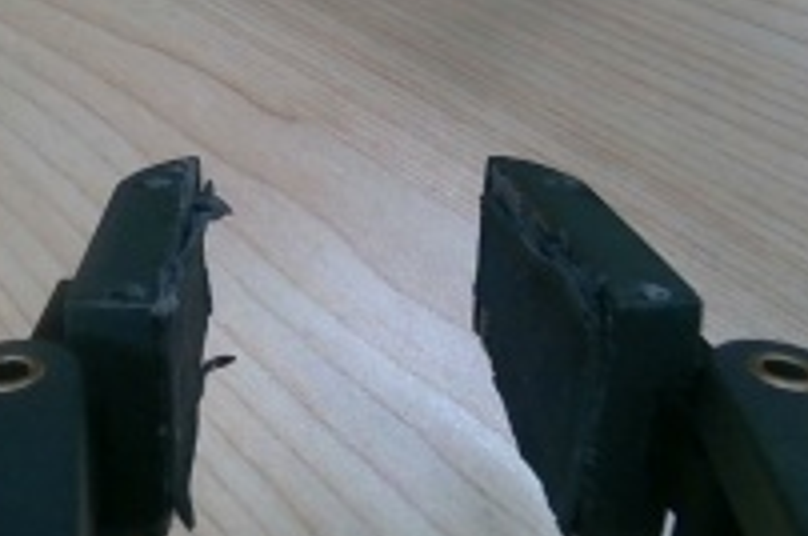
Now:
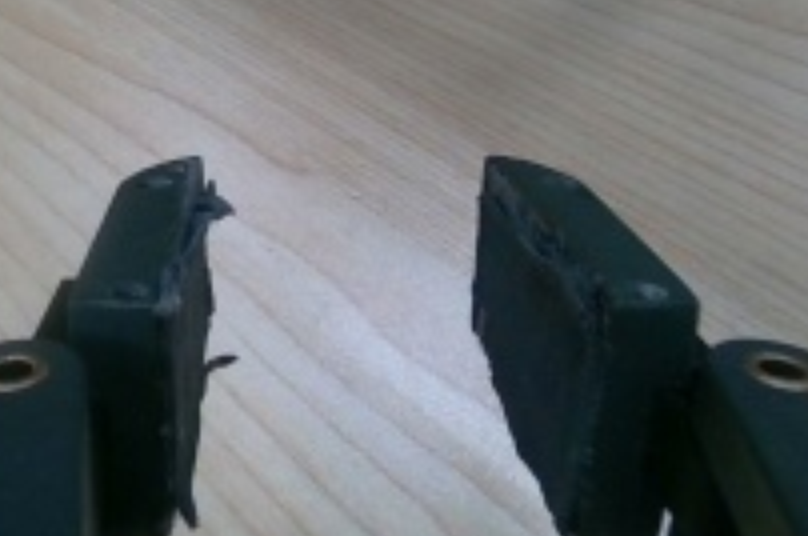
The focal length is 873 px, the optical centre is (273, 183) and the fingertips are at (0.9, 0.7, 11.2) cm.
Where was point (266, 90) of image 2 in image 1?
[256, 42]
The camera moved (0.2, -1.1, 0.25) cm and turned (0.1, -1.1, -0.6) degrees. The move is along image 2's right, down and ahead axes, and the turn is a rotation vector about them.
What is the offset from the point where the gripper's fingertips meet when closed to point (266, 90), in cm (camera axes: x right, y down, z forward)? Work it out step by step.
In image 1: (256, 42)
Lens distortion: small
Corrected for the turn = (256, 42) rotated by (-0.1, 1.1, 0.6) degrees = (274, 44)
Shift in y = 44 − 90 = -46 px
Pixels from centre = 44 − 183 = -139 px
Depth = (focal length × move down − pixels from centre × move ahead) / shift = (873 × (-1.1) − (-139) × 0.25) / (-46) = (-960.3 − (-34.75)) / (-46) = -925.55 / (-46) = 20.1 cm
Right of the camera = (x − centre x) × depth / focal length = (266 − 273) × 20.1 / 873 = -0.2 cm
Down from the camera = (y − centre y) × depth / focal length = (90 − 183) × 20.1 / 873 = -2.1 cm
From the fingertips = (right, down, depth) − fingertips = (-0.2, -2.1, 20.1) − (0.9, 0.7, 11.2) = (-1.1, -2.8, 8.9) cm
Between the fingers? no
